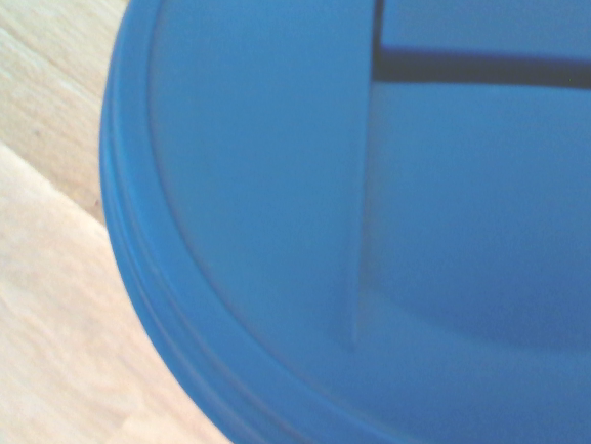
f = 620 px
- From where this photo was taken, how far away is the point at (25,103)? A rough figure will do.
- 32 centimetres
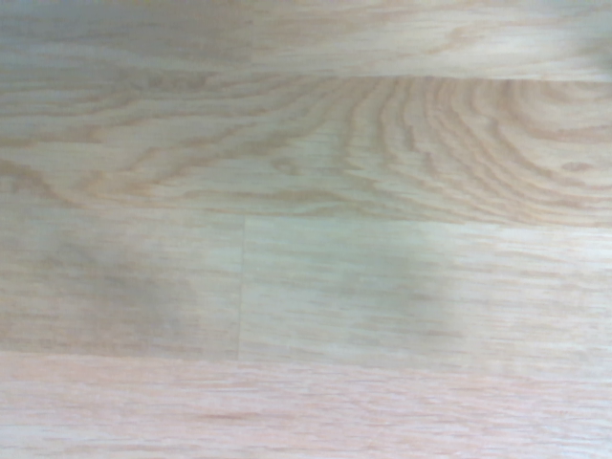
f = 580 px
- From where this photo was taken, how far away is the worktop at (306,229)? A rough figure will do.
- 21 centimetres
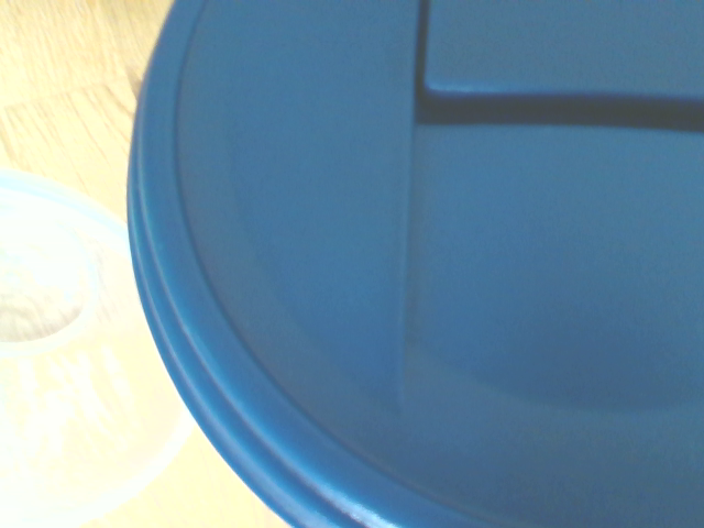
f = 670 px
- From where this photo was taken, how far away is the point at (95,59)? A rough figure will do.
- 30 centimetres
